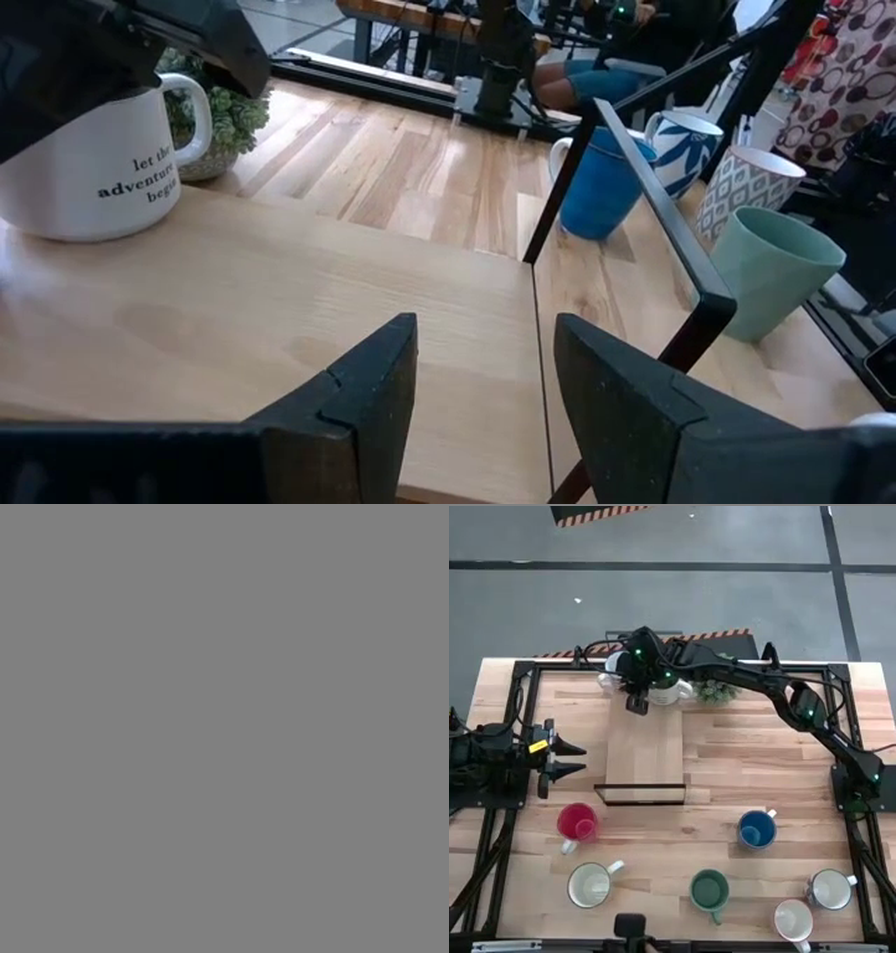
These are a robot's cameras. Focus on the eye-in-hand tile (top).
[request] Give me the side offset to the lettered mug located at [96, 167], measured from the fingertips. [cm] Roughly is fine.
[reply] left: 22
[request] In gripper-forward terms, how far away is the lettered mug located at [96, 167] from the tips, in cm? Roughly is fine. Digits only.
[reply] 16
